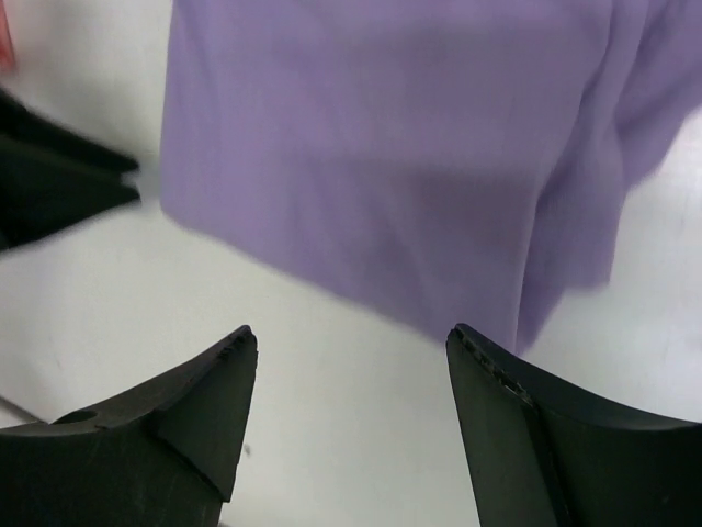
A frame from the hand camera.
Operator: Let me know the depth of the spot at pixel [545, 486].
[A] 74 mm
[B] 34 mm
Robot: A
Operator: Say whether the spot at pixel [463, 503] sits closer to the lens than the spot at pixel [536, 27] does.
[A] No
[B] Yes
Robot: A
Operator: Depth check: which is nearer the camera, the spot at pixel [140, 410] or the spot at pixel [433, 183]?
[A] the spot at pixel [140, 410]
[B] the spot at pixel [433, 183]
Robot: A
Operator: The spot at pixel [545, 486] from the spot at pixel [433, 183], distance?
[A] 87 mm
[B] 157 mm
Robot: B
